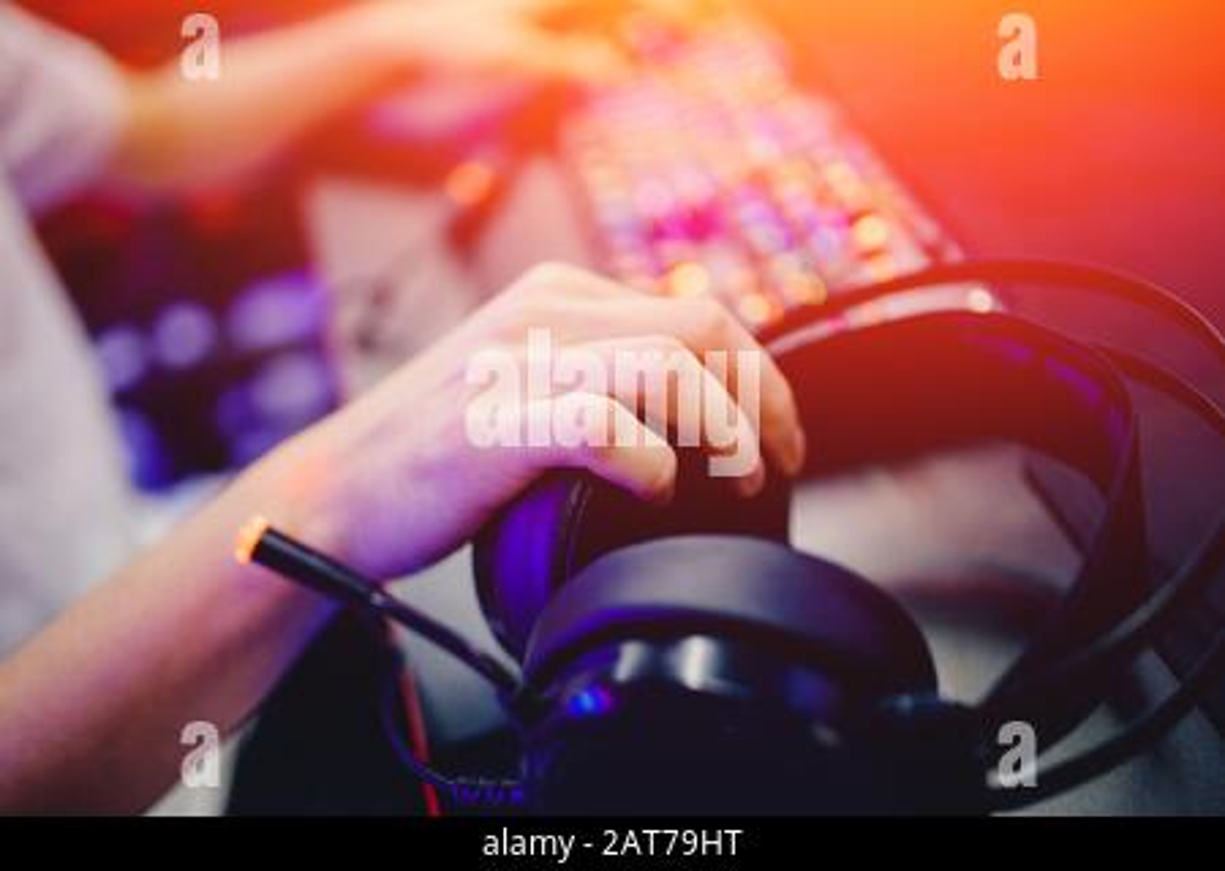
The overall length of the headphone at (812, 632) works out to 193 millimeters.
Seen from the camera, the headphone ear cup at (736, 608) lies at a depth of 410 millimeters.
